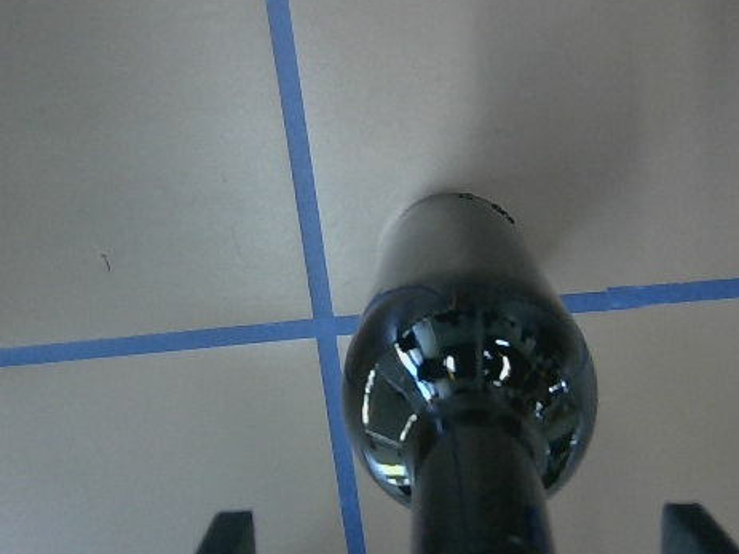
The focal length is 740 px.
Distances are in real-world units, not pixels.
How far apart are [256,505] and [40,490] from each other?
11.8 cm

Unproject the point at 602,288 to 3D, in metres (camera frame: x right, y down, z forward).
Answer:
(0.111, 0.005, 0.348)

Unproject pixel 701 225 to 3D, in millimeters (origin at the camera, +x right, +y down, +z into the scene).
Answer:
(154, -24, 334)

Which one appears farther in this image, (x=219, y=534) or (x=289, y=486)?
(x=289, y=486)

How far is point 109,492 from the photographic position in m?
0.408

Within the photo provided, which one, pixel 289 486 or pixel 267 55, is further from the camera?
pixel 289 486

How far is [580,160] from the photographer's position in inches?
13.02

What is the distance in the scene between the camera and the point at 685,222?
33.4 cm

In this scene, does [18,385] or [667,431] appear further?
[18,385]

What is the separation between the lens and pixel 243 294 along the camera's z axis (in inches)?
14.41

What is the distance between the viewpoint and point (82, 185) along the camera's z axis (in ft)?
1.173

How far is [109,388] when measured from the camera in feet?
1.276

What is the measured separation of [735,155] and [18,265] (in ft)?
1.132

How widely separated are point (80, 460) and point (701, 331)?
0.326 metres

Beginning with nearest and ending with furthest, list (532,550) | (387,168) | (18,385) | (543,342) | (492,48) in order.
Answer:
(532,550) → (543,342) → (492,48) → (387,168) → (18,385)

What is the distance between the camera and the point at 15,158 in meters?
0.357

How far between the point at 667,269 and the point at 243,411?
0.729ft

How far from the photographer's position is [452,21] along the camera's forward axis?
31.8 centimetres

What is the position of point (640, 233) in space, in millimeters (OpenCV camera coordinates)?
(126, -20, 338)

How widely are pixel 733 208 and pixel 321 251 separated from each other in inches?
7.58

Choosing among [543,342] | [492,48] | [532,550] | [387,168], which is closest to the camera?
[532,550]

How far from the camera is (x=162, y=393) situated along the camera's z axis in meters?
0.387

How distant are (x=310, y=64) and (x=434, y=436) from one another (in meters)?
0.208
